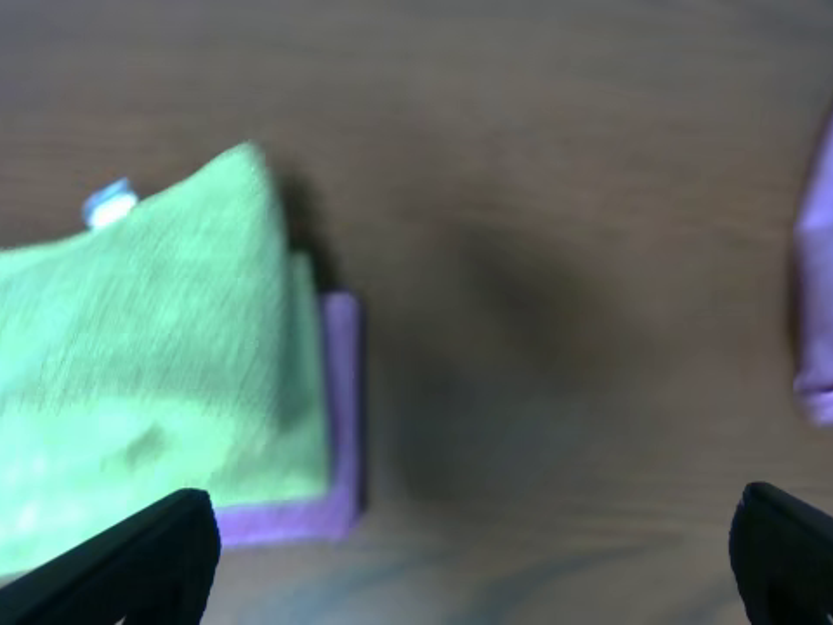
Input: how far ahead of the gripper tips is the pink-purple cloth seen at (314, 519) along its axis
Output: 4.5 in.
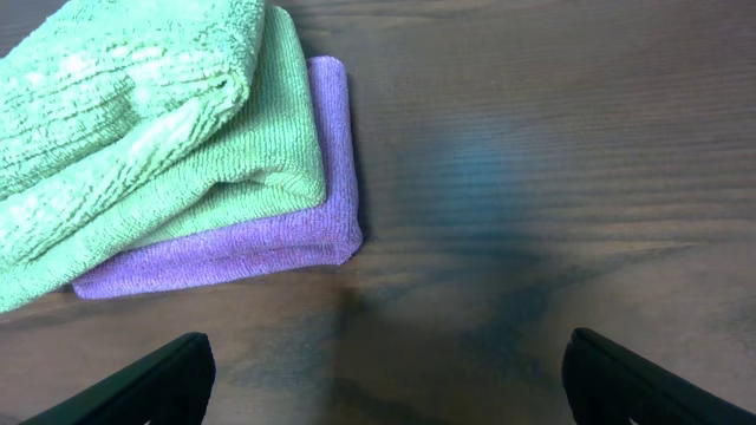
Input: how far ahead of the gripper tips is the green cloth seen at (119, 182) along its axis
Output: 2.3 in.
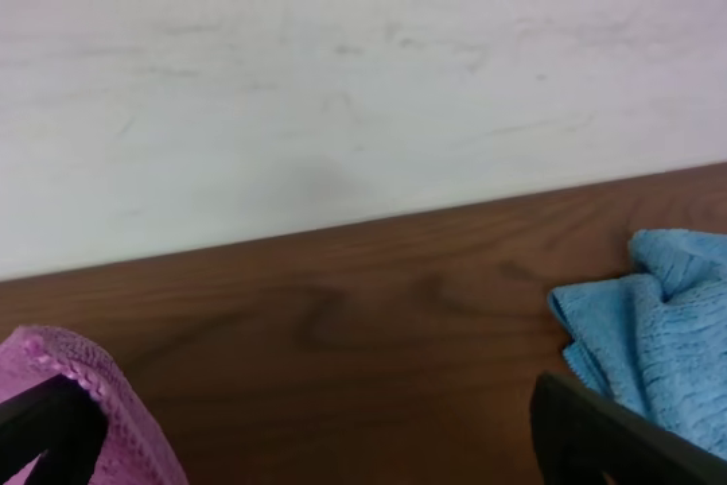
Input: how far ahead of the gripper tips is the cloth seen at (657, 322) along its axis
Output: 5.9 in.
